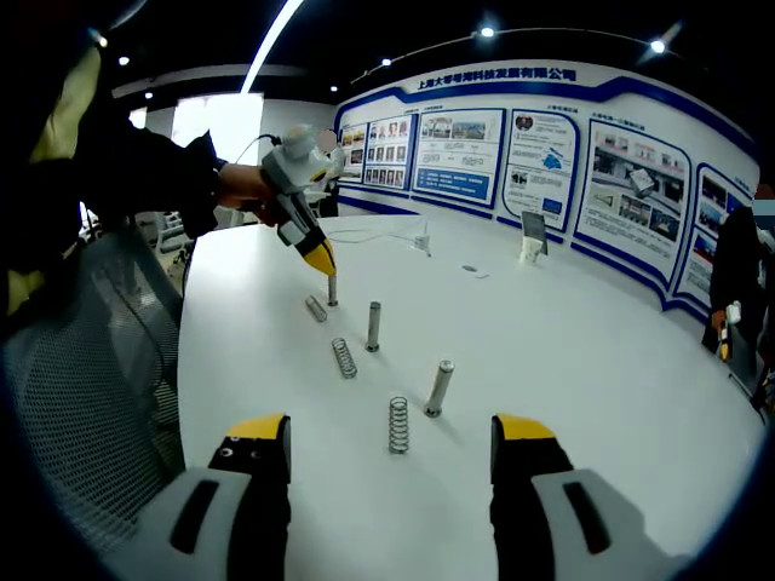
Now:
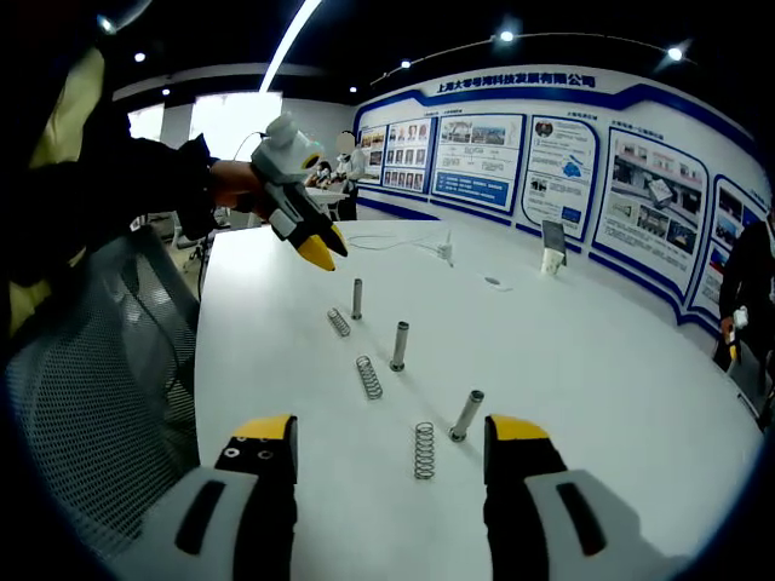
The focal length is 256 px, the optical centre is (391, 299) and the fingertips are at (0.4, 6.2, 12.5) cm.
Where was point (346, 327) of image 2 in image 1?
[323, 313]
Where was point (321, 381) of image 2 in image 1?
[298, 364]
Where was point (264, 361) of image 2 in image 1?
[245, 348]
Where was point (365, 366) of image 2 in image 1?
[340, 347]
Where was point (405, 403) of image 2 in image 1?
[379, 381]
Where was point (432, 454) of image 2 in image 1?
[407, 428]
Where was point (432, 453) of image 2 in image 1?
[407, 427]
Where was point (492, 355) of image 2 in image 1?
[468, 335]
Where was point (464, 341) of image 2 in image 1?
[439, 324]
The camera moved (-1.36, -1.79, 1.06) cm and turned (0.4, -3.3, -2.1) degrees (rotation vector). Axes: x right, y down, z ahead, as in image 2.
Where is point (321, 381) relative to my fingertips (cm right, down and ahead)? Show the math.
Match in image 1: (298, 364)
Lens distortion: too large to triangulate
Depth: about 24.8 cm
Right of the camera: about -7.3 cm
Down from the camera: about 8.6 cm
From the fingertips = (right, down, depth) - fingertips = (-7.3, 8.6, 24.8) - (0.4, 6.2, 12.5) = (-7.7, 2.4, 12.3) cm
Would the fingertips close on that exact spot? no
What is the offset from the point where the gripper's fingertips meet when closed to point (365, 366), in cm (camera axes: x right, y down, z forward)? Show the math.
Match in image 1: (340, 347)
Lens distortion: small
Corrected for the turn = (340, 347) rotated by (-0.4, 3.3, 2.1) degrees = (353, 347)
Shift in y = 347 - 366 = -19 px
Pixels from centre = 347 - 299 = 48 px
Depth = (focal length * move down - pixels from centre * move ahead) / shift = (256 * (-1.79) - 48 * 1.06) / (-19) = (-458.24 - 50.88) / (-19) = -509.12 / (-19) = 26.8 cm
Right of the camera: about -2.9 cm
Down from the camera: about 7.2 cm
From the fingertips = (right, down, depth) - fingertips = (-2.9, 7.2, 26.8) - (0.4, 6.2, 12.5) = (-3.3, 1.0, 14.3) cm
Would the fingertips close on that exact spot? no
